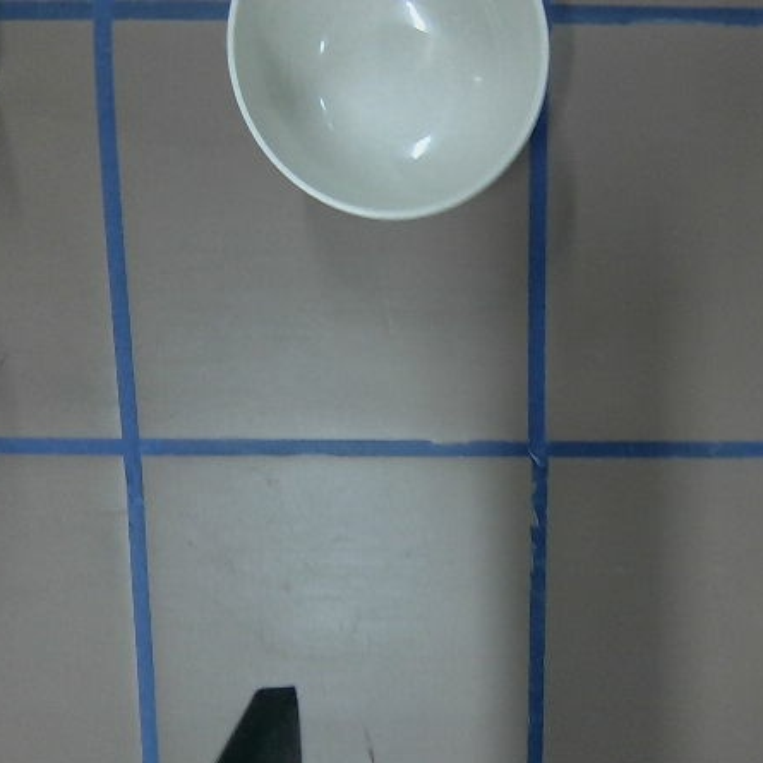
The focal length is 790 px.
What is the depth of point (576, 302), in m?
0.459
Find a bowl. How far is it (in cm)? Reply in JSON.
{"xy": [393, 107], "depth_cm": 44.1}
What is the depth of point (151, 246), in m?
0.451
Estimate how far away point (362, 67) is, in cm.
43.7
